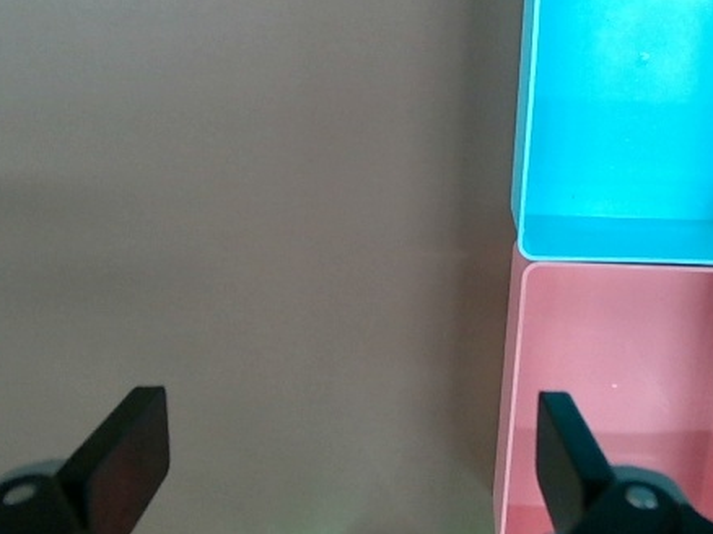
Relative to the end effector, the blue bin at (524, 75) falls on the right.
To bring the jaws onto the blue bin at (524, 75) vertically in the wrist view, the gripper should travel 10.0cm up.
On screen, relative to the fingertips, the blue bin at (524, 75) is higher.
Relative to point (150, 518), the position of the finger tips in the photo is higher.
